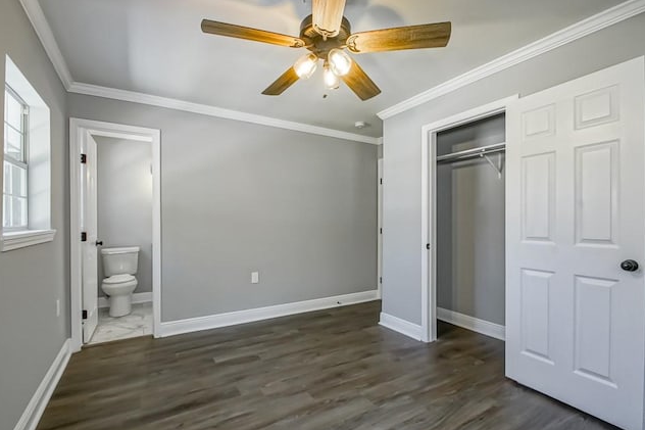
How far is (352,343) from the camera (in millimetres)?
3015

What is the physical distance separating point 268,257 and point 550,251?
9.08 feet

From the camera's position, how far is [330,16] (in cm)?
144

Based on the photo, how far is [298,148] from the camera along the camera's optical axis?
4.03 m

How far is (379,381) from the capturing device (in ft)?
7.58

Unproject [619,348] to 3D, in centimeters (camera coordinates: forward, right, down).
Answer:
(177, 167, 75)

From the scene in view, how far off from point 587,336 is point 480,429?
86 cm

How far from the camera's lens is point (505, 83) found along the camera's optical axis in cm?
246

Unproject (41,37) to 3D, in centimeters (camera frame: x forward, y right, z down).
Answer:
(201, -179, -113)

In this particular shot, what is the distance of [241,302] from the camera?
11.8 feet

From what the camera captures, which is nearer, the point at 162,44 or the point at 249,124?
the point at 162,44

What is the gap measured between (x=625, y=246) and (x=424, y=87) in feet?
6.36

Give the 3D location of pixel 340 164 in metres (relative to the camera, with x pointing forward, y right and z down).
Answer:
(4.35, 0.25, -0.69)

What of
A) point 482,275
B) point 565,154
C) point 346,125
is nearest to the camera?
point 565,154

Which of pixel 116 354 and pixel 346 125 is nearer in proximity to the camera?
pixel 116 354

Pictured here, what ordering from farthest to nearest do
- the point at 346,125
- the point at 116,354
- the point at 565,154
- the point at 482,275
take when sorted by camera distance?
the point at 346,125, the point at 482,275, the point at 116,354, the point at 565,154

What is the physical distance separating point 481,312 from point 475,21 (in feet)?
8.88

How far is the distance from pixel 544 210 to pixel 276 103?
2.57 meters

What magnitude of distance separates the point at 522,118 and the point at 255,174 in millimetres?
2666

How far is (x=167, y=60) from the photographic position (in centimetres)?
241

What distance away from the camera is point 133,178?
14.5 feet

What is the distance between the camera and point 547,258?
6.86 feet

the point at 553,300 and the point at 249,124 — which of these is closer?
the point at 553,300
